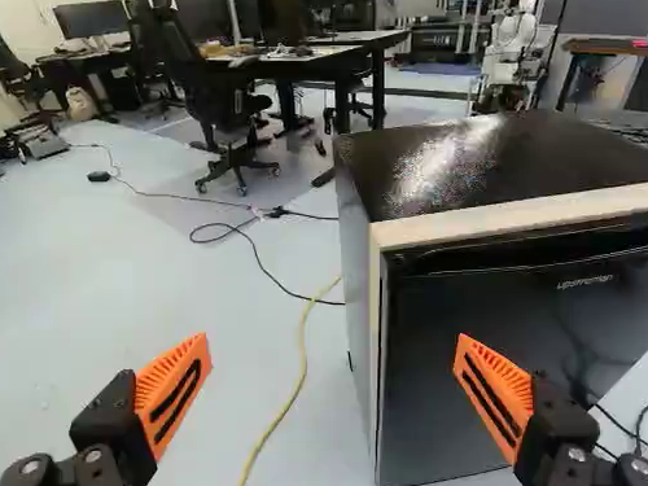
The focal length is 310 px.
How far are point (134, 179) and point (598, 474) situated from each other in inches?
127.12

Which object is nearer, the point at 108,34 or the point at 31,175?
the point at 31,175

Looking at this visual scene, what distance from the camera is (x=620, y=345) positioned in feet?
1.481

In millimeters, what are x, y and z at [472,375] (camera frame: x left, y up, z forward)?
(-78, -69, 151)

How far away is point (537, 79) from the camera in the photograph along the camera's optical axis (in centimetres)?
259.3

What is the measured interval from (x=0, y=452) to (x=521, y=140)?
1.702m

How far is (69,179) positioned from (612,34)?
470.5 centimetres

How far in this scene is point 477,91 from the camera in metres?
2.787

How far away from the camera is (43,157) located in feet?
11.640

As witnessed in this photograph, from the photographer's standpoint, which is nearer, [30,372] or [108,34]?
[30,372]

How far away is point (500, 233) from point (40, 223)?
2.943m

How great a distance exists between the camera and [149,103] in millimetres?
5020

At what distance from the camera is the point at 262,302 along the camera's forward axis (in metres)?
1.390

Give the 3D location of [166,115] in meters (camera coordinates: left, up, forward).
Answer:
(2.133, 1.706, 4.476)

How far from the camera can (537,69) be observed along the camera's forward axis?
2.636 metres

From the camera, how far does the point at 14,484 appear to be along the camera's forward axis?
3.43 inches

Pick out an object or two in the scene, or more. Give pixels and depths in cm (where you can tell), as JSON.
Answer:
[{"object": "pale strip", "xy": [541, 213], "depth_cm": 35.4}, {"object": "yellow cable", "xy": [262, 439]}, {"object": "office chair", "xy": [210, 90], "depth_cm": 192.1}, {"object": "dark top panel", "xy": [476, 162], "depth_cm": 48.1}, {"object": "floor", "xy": [75, 329], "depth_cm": 136.7}]

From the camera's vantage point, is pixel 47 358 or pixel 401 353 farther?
pixel 47 358
